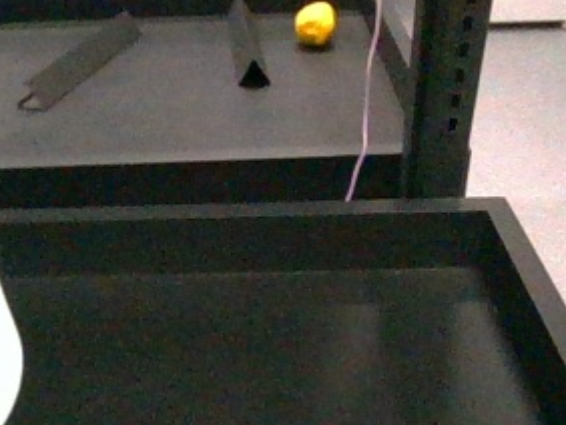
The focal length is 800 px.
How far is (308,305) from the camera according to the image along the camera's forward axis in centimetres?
79.2

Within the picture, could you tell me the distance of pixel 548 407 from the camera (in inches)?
25.67

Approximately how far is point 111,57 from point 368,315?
78.0 cm

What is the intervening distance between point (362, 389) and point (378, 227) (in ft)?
0.636

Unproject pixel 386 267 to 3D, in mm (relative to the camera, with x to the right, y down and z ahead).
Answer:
(108, 59, 845)

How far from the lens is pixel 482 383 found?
699 mm

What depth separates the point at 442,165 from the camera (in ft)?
2.771

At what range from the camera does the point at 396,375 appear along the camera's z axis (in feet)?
2.325

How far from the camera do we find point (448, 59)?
2.547ft

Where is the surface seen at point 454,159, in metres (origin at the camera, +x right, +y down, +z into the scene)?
(0.177, -0.054, 0.842)

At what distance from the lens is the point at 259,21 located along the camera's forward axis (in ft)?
4.940

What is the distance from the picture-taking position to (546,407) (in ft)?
2.153

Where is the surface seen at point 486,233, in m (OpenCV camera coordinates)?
(0.206, 0.022, 0.820)

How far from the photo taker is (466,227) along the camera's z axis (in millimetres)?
831
